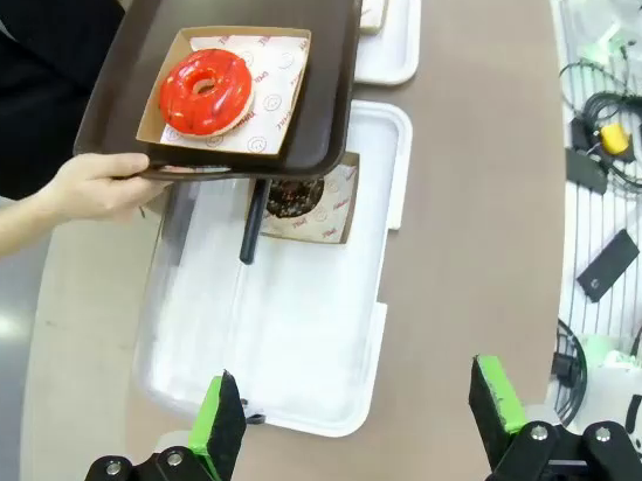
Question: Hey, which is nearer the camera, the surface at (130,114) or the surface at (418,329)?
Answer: the surface at (130,114)

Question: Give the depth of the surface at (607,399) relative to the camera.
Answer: 0.528 m

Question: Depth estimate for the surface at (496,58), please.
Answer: 0.614 m

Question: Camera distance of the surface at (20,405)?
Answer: 1.491 m

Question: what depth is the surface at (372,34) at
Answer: 0.623 m

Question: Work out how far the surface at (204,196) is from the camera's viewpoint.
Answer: 0.608 m

